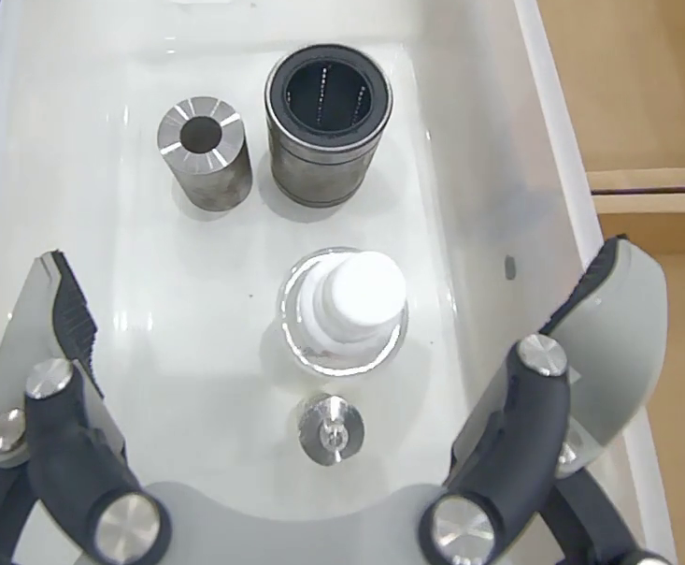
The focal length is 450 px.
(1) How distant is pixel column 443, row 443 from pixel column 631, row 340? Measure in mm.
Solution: I get 151 millimetres.
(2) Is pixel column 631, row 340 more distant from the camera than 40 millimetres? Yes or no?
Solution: yes
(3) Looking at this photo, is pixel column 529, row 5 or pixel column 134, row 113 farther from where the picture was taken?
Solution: Pixel column 134, row 113 is farther.
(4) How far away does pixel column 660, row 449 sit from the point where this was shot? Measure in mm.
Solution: 230 millimetres.
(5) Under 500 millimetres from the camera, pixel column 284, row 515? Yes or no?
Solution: yes
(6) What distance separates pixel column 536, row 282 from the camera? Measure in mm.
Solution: Around 168 millimetres.
